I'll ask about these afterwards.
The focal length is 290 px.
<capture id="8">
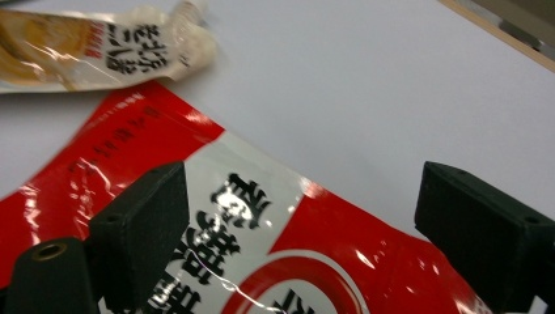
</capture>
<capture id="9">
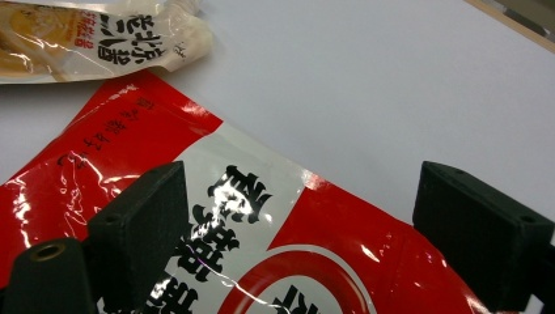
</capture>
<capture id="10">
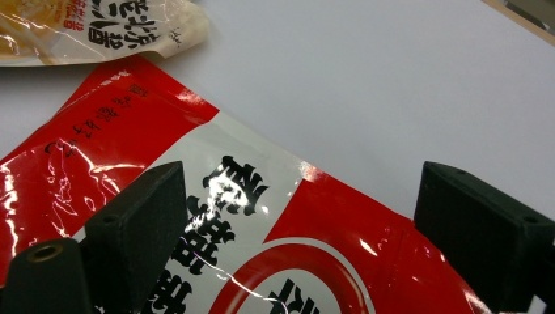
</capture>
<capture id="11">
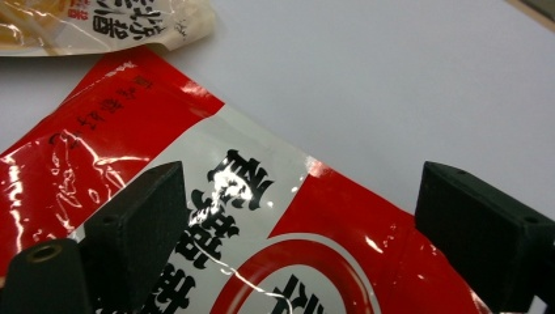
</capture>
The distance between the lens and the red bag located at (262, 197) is 13.1 cm.
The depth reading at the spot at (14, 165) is 9.6 cm.
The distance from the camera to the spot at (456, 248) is 7.7 cm.
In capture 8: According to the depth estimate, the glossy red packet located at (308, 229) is 14.4 cm from the camera.
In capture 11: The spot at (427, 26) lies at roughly 24.8 cm from the camera.
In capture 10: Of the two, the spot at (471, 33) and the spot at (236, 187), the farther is the spot at (471, 33).
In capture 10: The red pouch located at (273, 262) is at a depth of 11.9 cm.
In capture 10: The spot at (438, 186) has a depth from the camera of 8.3 cm.
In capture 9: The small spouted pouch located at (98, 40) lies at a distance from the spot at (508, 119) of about 29.2 cm.
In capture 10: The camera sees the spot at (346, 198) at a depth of 14.5 cm.
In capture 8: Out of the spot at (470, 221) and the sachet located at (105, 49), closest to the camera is the spot at (470, 221).
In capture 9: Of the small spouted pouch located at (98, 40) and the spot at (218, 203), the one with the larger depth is the small spouted pouch located at (98, 40).
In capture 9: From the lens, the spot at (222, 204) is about 13.1 cm away.
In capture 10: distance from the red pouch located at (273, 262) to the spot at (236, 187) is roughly 3.7 cm
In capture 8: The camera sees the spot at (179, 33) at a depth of 19.9 cm.
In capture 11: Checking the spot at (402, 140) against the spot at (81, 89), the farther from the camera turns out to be the spot at (402, 140).
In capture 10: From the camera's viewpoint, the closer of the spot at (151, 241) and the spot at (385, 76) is the spot at (151, 241).
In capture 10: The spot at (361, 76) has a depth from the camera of 20.4 cm.
